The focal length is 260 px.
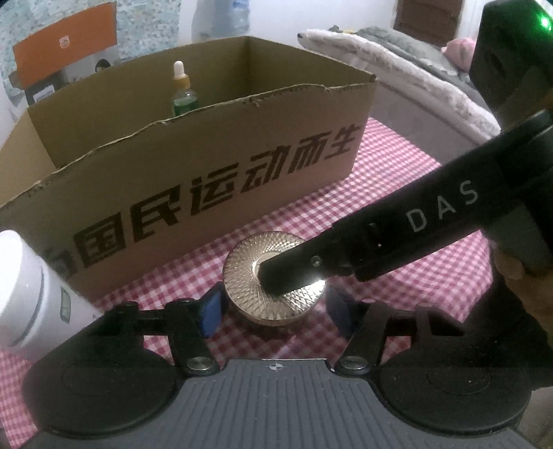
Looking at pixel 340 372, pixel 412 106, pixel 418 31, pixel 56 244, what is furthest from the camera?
pixel 418 31

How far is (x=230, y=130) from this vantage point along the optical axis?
130mm

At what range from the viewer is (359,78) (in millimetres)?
183

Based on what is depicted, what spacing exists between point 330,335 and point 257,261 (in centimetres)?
6.9

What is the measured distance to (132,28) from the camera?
1.002 m

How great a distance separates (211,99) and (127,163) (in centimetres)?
24.8

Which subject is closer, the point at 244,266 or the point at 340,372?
the point at 340,372

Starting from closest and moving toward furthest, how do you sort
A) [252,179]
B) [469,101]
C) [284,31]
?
[252,179] < [469,101] < [284,31]

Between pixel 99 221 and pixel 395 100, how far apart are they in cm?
62.6

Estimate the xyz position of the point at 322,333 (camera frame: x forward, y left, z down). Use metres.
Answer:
(0.153, -0.028, 0.067)

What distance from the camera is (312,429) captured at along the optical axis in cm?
4.0

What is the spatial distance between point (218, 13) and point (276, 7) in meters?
0.498

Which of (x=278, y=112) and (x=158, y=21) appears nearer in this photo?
(x=278, y=112)

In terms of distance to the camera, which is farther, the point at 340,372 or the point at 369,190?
the point at 369,190

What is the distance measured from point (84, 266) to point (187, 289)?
7.3 centimetres

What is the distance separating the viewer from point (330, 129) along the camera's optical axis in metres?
0.179

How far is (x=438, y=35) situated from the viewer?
1654mm

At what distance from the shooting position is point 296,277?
0.361 ft

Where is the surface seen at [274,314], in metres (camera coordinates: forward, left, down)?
(0.118, 0.002, 0.041)

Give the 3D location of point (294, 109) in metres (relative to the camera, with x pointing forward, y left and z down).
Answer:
(0.145, -0.010, -0.071)

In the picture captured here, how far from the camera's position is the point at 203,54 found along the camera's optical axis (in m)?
0.254

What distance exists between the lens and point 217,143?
0.429 ft

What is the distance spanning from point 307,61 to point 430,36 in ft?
9.120
